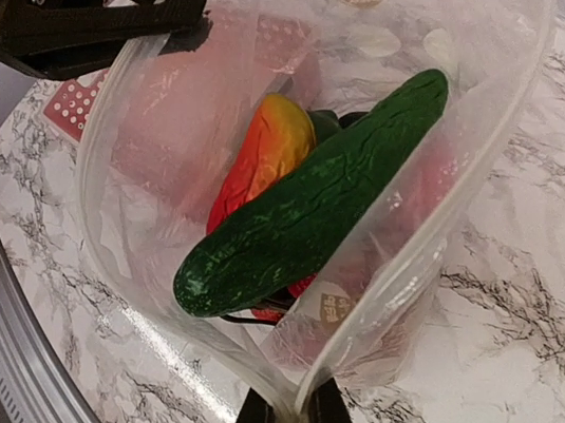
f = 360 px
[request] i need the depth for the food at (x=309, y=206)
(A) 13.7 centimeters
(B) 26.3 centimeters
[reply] A
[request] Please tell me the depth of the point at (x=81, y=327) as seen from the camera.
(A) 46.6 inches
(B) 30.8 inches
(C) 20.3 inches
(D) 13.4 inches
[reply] D
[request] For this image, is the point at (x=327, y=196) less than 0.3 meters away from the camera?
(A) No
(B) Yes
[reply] B
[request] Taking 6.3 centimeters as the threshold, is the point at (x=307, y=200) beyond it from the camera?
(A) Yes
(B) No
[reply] A
